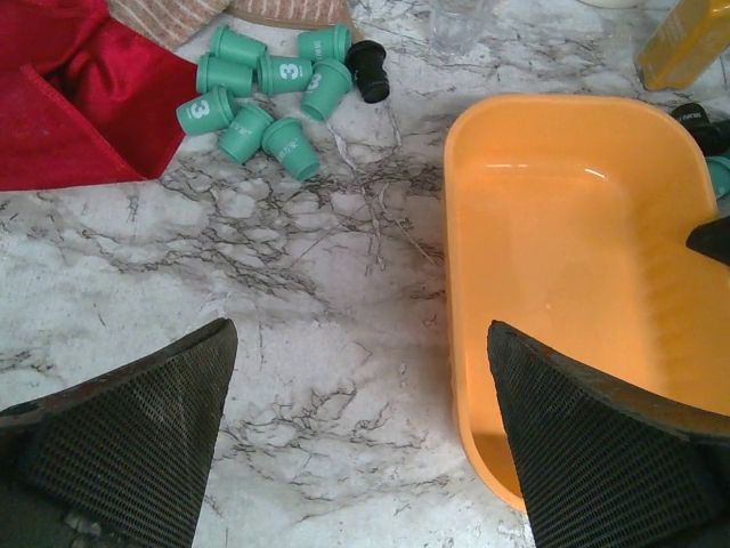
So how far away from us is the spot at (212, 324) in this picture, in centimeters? I'd say 13.7 cm.
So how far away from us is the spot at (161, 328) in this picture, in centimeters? I'd say 31.4 cm.
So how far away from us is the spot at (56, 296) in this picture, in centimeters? I'd say 32.0 cm.
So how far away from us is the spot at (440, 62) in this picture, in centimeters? I'd say 40.7 cm.
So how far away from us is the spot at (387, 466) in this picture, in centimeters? I'd say 28.7 cm.
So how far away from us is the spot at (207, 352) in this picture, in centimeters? I'd say 12.5 cm.
